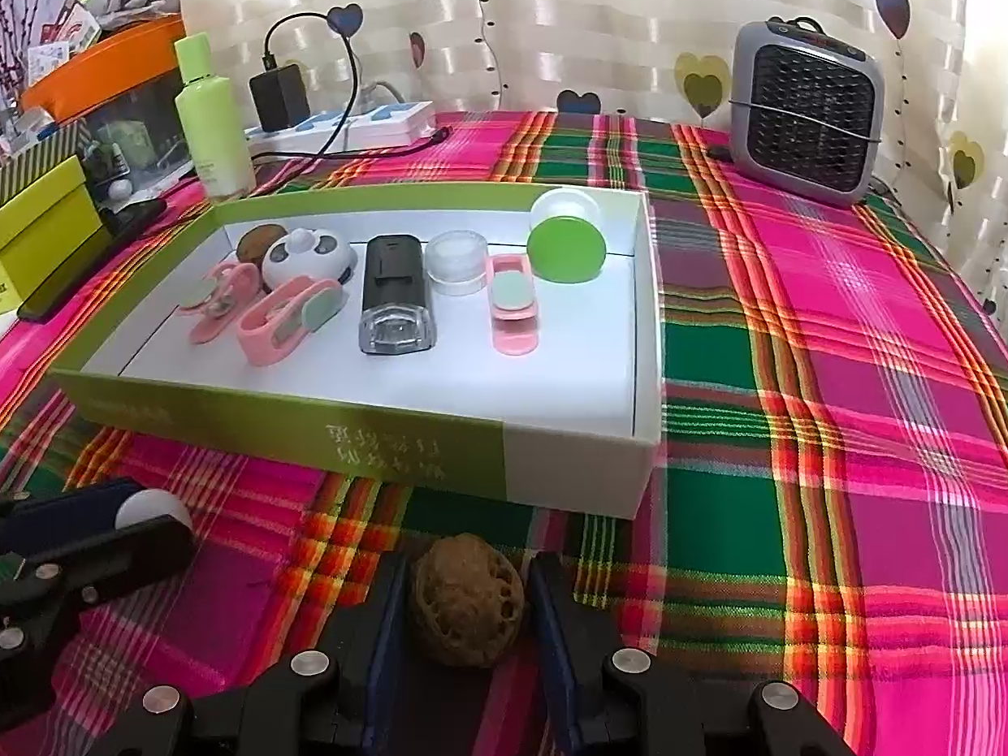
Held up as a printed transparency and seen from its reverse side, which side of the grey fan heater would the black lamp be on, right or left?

right

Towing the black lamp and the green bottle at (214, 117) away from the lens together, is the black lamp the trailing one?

yes

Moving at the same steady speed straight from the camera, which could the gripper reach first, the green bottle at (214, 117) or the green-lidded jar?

the green-lidded jar

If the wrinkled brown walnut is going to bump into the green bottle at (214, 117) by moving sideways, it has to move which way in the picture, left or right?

left

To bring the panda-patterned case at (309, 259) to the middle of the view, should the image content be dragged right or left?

right

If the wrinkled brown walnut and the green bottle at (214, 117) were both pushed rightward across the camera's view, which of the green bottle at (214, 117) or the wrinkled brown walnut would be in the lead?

the wrinkled brown walnut

